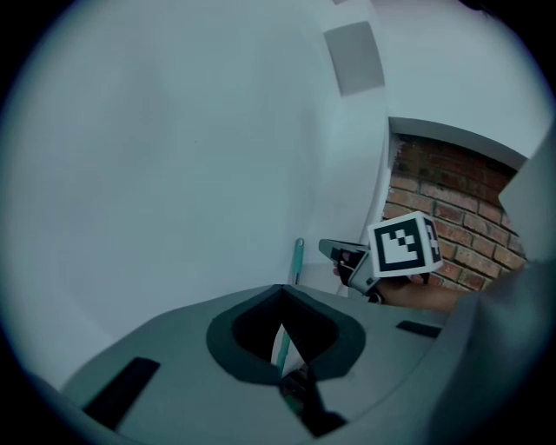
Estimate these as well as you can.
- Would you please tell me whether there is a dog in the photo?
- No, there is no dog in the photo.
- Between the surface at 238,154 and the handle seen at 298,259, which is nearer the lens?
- The surface at 238,154.
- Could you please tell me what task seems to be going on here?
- Someone seems to be using hand-held gripper devices to handle a slim teal object.
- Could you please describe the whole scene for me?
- This is a wide, fisheye-style view with a gripper's grey body and dark parts in the foreground, in front of a plain pale wall. On the right, a hand holds a device with a black-and-white marker cube attached, and a brick wall can be seen behind it. A slim teal object stands upright near the middle.
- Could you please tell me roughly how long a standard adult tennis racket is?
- A standard adult tennis racket is about 69 centimetres, or 27 inches, long.
